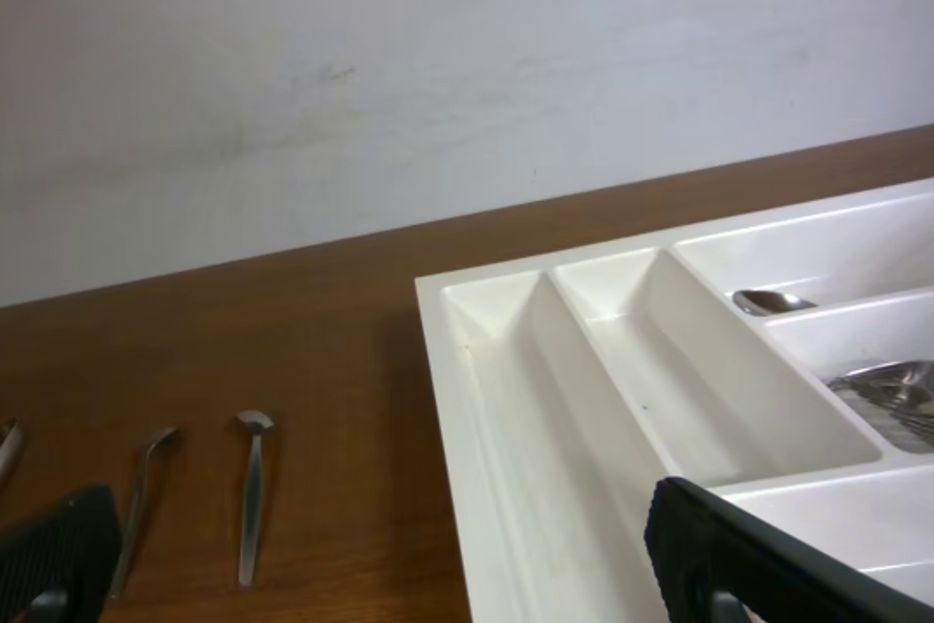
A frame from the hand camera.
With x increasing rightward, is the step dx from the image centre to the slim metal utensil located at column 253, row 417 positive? no
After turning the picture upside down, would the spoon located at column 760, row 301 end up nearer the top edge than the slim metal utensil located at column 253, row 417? no
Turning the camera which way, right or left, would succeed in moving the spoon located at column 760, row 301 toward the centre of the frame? right
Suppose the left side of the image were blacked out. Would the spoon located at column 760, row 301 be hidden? no
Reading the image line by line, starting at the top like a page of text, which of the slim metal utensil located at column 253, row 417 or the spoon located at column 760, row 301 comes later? the slim metal utensil
